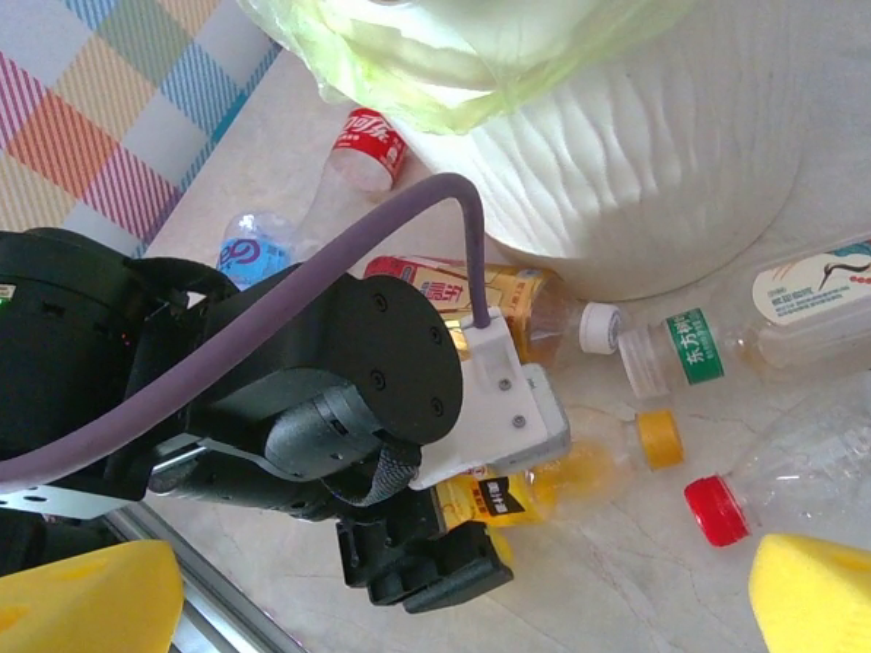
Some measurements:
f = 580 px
In photo terms, if a rope tied to the red cap at (709,496) is pulled leftwards, does the red cap at (709,496) move away from the centre or toward the centre?
Answer:
Toward the centre
If one arm comes in from the left edge of the photo and another from the right, which arm is nearer to the bird-label bottle at (838,312), right or left?
Answer:
Right
Treated as a south-up map, would the red cap at (709,496) lie to the north of the bird-label bottle at (838,312)?
Answer:
Yes
